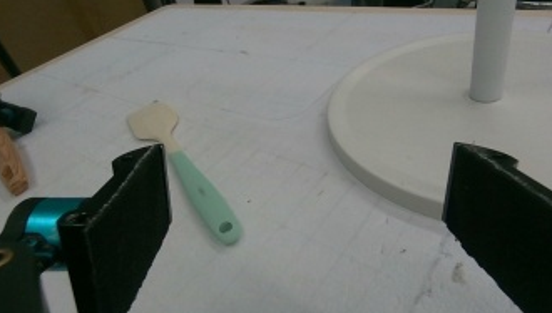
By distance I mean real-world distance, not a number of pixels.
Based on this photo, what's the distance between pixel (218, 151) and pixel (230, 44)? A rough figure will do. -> 0.22 m.
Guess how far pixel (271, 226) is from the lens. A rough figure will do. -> 0.21 m.
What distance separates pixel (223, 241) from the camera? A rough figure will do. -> 0.20 m.
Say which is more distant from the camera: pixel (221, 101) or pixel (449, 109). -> Pixel (221, 101).
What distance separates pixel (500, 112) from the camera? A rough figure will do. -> 0.22 m.
